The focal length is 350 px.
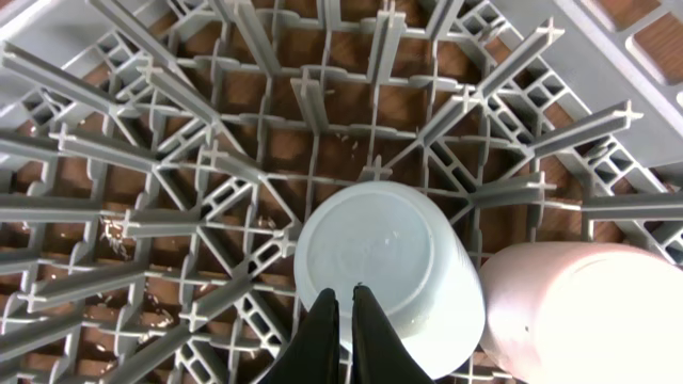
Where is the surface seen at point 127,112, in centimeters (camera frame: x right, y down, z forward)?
(-15.0, -5.6, 24.5)

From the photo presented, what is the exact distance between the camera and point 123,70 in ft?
0.81

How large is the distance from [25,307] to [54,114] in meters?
0.14

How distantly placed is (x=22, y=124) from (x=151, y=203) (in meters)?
0.11

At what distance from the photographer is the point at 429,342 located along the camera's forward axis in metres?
0.13

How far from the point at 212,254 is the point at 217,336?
5.5 cm

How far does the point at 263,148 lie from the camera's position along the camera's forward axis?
0.791ft

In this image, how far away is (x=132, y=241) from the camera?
24.5 centimetres

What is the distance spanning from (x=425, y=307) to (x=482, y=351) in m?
0.13

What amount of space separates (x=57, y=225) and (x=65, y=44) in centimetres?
12.6

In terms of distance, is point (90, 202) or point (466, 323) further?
point (90, 202)

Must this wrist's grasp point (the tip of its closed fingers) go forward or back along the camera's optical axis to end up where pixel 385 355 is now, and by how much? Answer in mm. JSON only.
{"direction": "back", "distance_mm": 31}

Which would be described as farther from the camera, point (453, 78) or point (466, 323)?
point (453, 78)

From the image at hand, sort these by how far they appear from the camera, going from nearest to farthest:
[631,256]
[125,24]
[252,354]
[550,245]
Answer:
[631,256] < [550,245] < [125,24] < [252,354]

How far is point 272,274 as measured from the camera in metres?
0.24

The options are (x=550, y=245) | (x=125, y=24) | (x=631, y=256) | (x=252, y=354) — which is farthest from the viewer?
(x=252, y=354)

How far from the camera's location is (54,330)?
213 millimetres

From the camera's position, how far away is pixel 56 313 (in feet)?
0.78

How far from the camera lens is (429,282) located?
0.391 ft

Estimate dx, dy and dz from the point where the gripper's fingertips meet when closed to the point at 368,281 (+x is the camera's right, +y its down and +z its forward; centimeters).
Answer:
(1.0, -0.4, 2.2)

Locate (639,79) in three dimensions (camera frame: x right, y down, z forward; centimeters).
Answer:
(17.0, -6.2, 19.3)

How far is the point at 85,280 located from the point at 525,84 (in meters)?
0.30

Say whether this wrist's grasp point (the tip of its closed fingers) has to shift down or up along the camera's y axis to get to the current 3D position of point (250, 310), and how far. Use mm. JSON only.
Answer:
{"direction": "down", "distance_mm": 45}

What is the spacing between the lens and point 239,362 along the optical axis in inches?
9.16

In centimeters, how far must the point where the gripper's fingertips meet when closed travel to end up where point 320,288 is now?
2.4

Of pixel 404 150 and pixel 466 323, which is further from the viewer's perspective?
pixel 404 150

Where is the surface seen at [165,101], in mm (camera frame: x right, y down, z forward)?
(-122, -63, 244)
